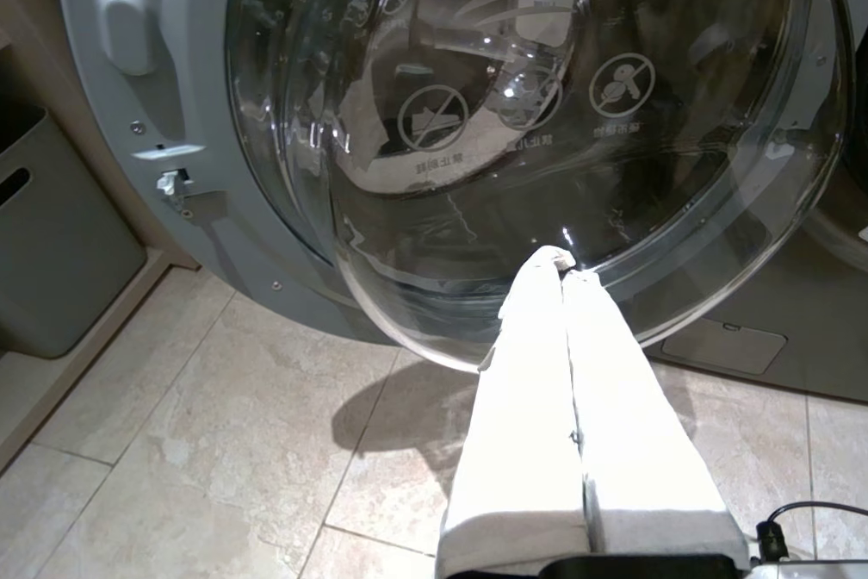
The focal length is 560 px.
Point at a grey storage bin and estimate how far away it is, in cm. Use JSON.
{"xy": [50, 254], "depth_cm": 83.5}
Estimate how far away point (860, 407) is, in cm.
92.0
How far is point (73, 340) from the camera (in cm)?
92.0
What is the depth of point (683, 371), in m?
0.962
